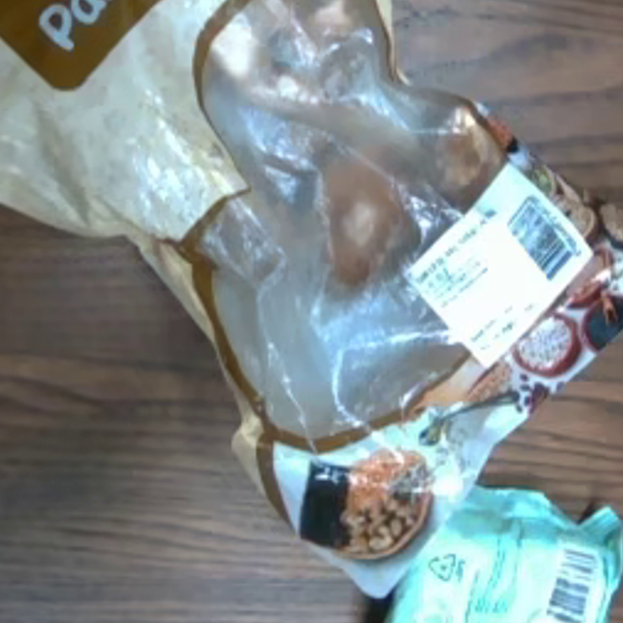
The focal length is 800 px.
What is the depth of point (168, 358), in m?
0.26
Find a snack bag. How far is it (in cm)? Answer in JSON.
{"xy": [124, 72], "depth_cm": 19.8}
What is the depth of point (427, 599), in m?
0.25
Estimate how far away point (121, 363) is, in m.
0.25
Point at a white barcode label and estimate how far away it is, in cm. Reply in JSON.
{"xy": [513, 254], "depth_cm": 23.2}
